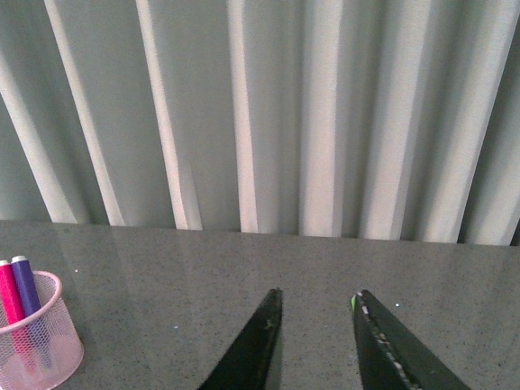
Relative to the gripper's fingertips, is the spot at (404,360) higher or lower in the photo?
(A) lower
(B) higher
A
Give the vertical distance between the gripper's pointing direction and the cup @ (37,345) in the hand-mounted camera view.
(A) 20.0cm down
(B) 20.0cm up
A
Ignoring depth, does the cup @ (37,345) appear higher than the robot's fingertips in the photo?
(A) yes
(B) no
B
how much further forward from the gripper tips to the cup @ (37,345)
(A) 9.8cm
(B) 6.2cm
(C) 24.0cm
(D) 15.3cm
D
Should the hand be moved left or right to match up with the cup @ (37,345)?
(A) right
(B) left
B
